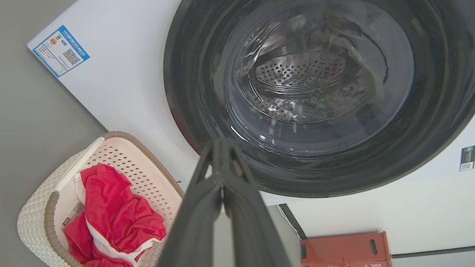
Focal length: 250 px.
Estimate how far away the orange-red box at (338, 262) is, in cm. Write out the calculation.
True size ≈ 53.5 cm
Opposite edges: (307, 265), (391, 258)
Size in the image = √((391 - 307)² + (265 - 258)²) = 84 px
Distance = focal length × true size / size in the image = 250 × 53.5 / 84 = 159.2 cm
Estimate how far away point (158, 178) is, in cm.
59.1
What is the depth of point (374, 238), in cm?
166.9
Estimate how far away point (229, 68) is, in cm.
46.3
